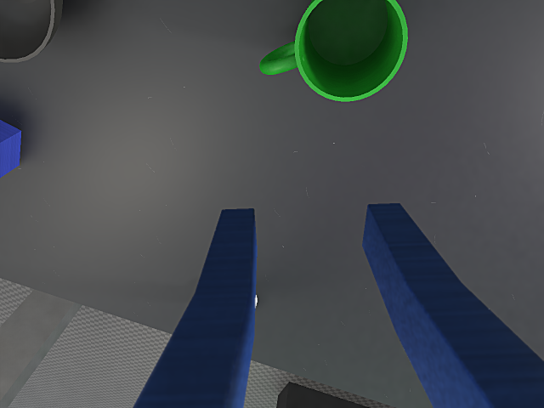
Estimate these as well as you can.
depth order the mug at (344, 48) vs pixel (12, 286) - farther ... pixel (12, 286)
pixel (103, 227) depth estimate (centimetres) ... 51
pixel (122, 244) distance from lens (centimetres) ... 53
pixel (140, 69) depth estimate (centimetres) ... 36
